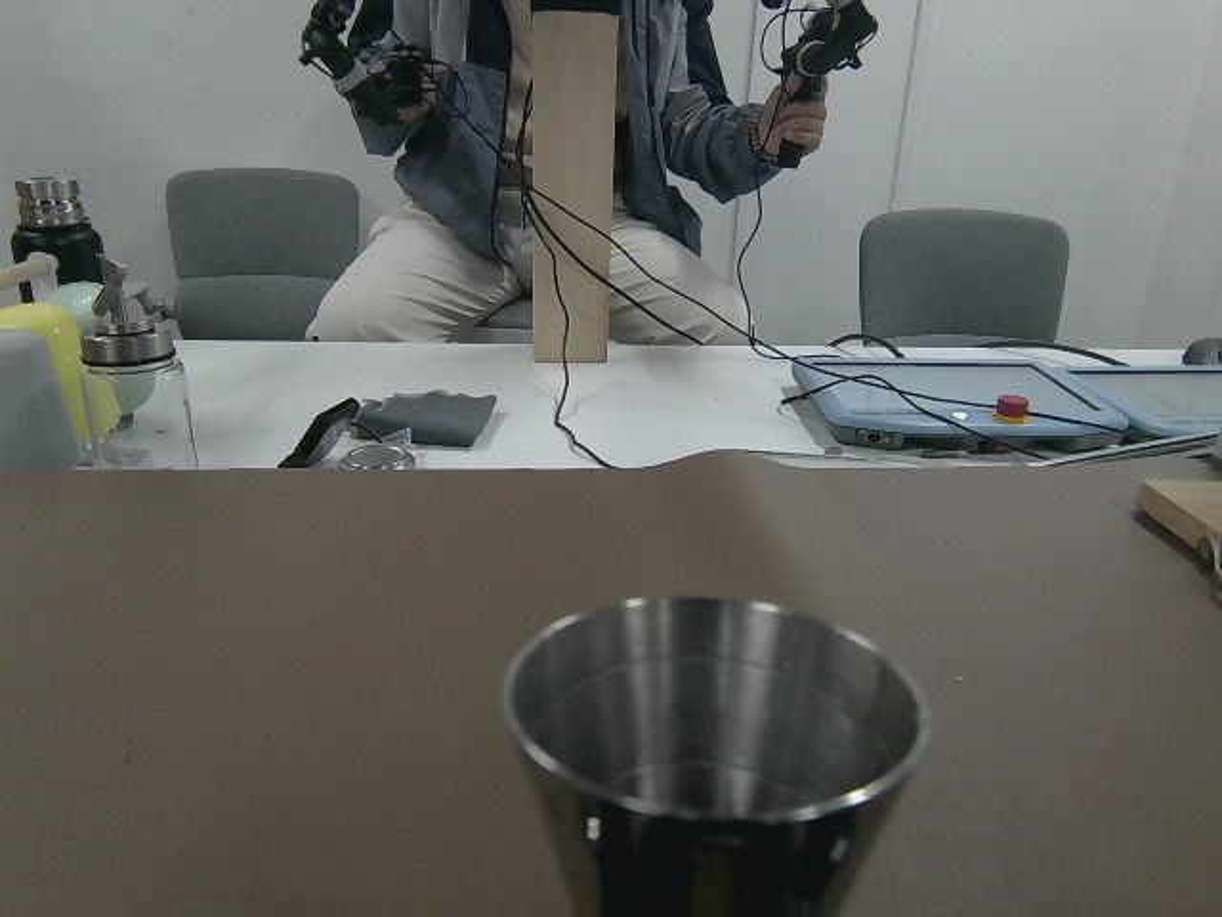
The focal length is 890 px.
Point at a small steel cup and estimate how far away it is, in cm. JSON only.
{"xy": [716, 738], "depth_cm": 23.4}
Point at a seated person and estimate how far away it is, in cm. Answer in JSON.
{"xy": [665, 207], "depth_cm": 146.9}
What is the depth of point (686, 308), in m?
1.294
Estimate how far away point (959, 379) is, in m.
0.983
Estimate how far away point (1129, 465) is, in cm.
55.5
